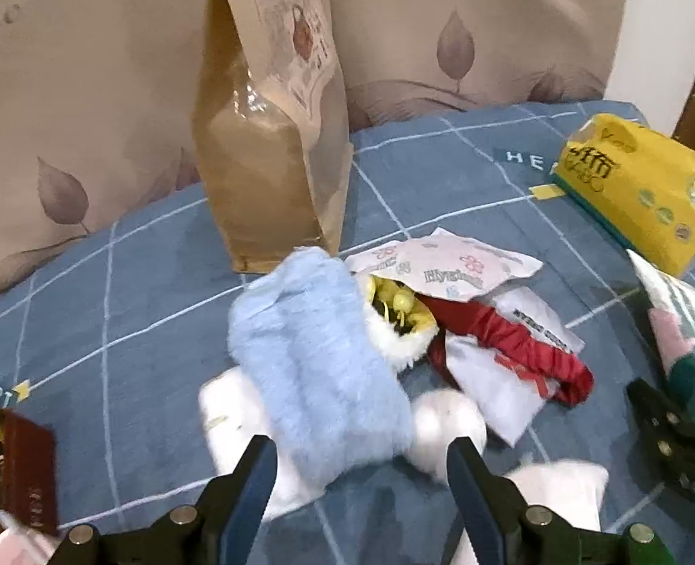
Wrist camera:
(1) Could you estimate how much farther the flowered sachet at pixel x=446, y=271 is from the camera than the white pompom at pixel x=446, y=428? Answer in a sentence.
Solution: Along the optical axis, the flowered sachet at pixel x=446, y=271 lies beyond the white pompom at pixel x=446, y=428 by 37 mm.
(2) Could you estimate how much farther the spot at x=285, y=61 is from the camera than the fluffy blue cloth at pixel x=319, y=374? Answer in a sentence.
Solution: Along the optical axis, the spot at x=285, y=61 lies beyond the fluffy blue cloth at pixel x=319, y=374 by 41 mm.
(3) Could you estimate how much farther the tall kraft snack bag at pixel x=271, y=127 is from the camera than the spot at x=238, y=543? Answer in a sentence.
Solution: Along the optical axis, the tall kraft snack bag at pixel x=271, y=127 lies beyond the spot at x=238, y=543 by 107 mm.
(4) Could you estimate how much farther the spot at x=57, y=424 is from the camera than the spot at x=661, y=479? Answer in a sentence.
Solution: Along the optical axis, the spot at x=57, y=424 lies beyond the spot at x=661, y=479 by 62 mm.
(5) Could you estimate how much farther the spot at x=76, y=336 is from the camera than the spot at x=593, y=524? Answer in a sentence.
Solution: Along the optical axis, the spot at x=76, y=336 lies beyond the spot at x=593, y=524 by 135 mm.
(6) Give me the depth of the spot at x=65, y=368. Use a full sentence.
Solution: The camera's distance to the spot at x=65, y=368 comes out to 231 mm.
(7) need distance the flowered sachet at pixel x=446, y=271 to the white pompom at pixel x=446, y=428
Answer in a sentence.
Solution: Going straight from the flowered sachet at pixel x=446, y=271 to the white pompom at pixel x=446, y=428 covers 80 mm.
